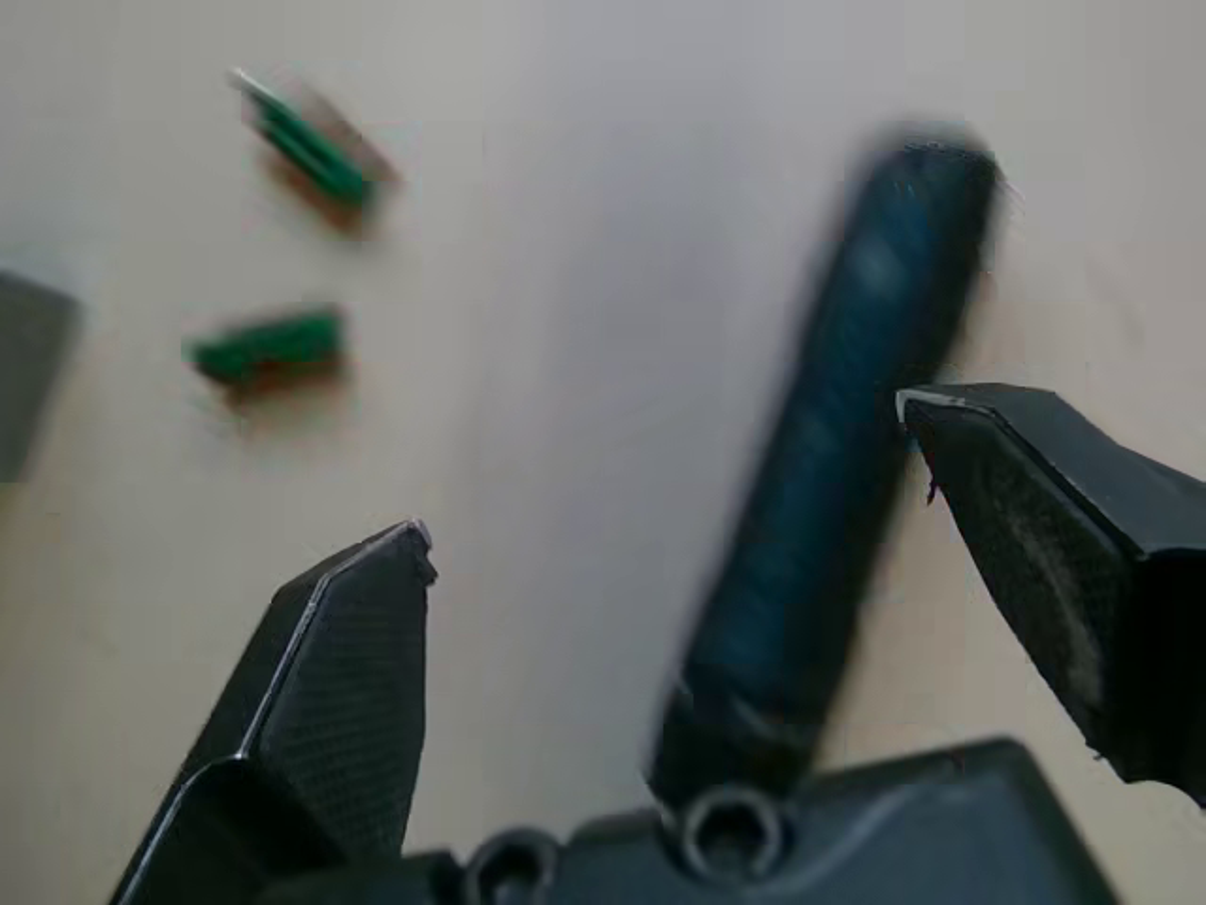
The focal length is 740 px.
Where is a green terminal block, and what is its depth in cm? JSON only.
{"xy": [298, 344], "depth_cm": 20.8}
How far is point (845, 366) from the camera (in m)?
0.158
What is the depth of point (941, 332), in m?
0.157
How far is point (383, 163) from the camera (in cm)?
21.2
